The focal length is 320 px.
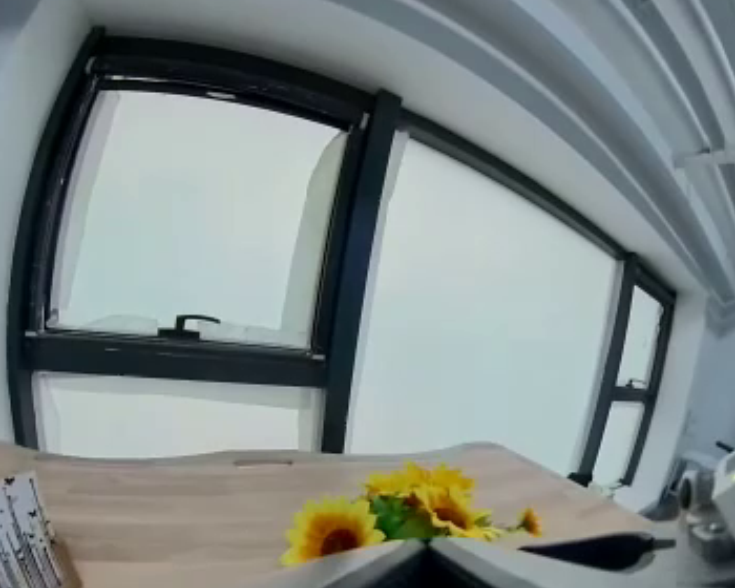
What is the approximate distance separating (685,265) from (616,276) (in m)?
0.49

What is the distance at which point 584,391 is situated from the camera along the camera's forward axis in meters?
1.52

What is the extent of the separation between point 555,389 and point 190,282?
1.65m

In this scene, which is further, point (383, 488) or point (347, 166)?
point (347, 166)

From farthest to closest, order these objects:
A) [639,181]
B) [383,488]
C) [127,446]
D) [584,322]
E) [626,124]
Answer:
1. [584,322]
2. [639,181]
3. [626,124]
4. [127,446]
5. [383,488]

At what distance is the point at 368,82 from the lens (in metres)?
0.97

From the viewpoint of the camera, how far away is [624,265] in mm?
1575

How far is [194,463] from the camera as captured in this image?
0.53 meters

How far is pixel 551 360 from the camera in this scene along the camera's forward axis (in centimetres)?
138.6

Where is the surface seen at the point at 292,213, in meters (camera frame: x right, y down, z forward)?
(-0.225, -0.248, 0.981)

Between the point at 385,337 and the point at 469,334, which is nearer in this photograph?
the point at 385,337

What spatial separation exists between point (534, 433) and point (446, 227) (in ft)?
3.64

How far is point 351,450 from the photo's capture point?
1.00m

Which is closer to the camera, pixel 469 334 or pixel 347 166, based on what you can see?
pixel 347 166

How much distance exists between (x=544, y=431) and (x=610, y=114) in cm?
150.4

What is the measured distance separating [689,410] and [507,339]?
6.479ft

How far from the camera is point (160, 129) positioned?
84.2cm

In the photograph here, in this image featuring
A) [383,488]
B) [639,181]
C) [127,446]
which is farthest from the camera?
[639,181]

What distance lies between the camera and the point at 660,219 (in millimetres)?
1279

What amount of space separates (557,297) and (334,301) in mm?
1120

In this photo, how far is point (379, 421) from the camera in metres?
1.04

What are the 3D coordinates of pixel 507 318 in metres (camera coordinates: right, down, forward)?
(0.591, 0.087, 1.267)

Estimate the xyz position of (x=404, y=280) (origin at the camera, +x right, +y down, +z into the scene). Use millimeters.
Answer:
(125, -49, 1099)
